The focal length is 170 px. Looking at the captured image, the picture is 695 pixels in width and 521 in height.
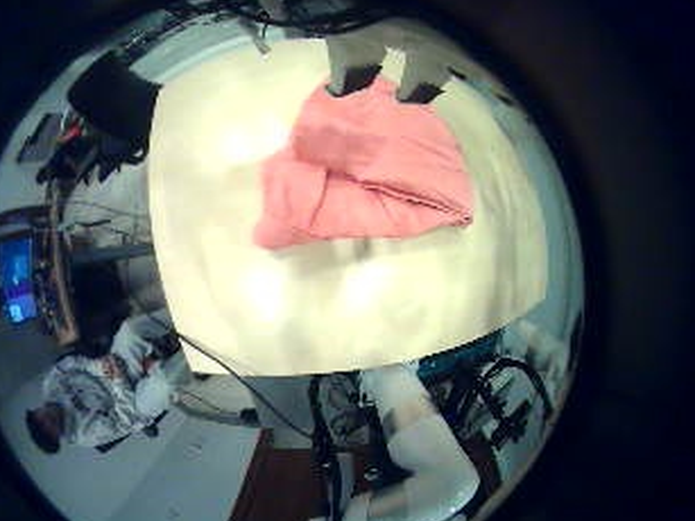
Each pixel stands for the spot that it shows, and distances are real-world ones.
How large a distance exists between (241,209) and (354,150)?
0.178 m

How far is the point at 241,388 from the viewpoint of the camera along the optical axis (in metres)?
0.928

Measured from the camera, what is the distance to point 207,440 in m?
0.567

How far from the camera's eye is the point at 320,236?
190 mm

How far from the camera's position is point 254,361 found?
234mm

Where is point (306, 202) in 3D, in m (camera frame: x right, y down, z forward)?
(-0.041, -0.064, 0.182)

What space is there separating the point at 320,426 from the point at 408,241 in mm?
312

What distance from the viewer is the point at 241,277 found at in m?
0.225

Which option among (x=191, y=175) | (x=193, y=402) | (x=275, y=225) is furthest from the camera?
(x=193, y=402)

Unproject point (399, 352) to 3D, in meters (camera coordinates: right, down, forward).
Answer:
(0.104, 0.157, 0.289)

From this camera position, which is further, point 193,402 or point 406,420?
point 193,402

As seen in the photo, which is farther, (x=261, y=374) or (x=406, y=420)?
(x=261, y=374)

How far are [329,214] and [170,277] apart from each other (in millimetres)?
301

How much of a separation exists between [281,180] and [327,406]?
70.0cm

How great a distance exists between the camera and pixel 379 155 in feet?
0.734

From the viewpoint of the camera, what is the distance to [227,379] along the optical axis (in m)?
0.900

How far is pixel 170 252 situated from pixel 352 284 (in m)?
0.324

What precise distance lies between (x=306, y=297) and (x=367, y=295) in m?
0.094

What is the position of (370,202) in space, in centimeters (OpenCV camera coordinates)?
(3.2, -7.4, 22.8)

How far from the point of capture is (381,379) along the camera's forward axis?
0.278 metres

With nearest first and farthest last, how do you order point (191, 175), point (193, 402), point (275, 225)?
point (275, 225), point (191, 175), point (193, 402)

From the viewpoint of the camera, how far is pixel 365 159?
0.218m
